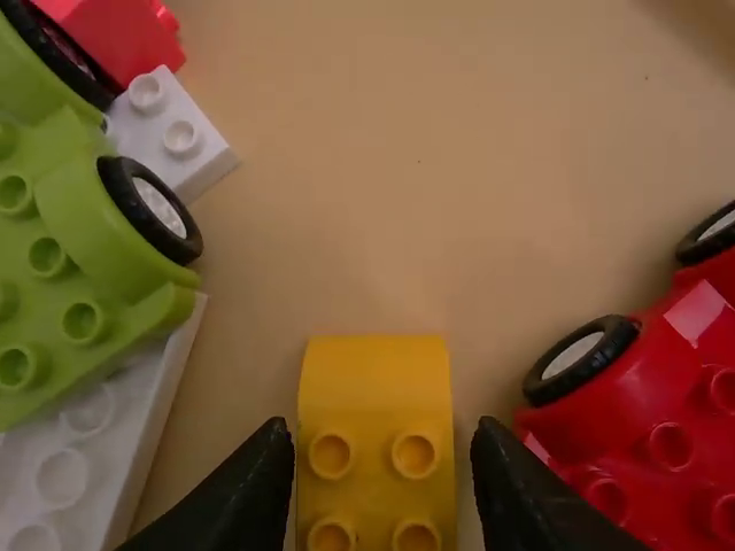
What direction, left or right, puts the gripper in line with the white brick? left
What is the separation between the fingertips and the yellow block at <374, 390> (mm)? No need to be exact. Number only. 13
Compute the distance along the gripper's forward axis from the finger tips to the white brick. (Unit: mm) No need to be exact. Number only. 48
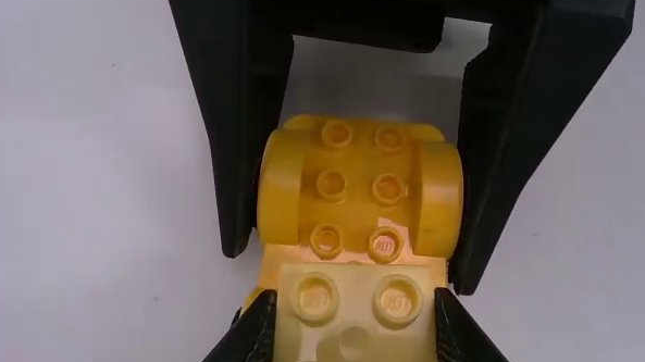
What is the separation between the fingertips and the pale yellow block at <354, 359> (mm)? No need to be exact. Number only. 10
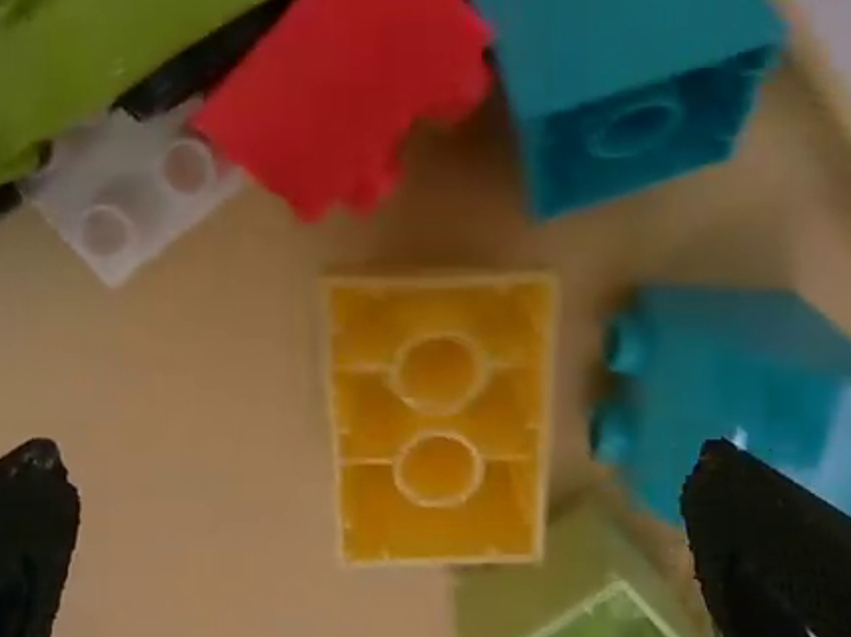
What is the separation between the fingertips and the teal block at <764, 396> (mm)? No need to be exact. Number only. 57
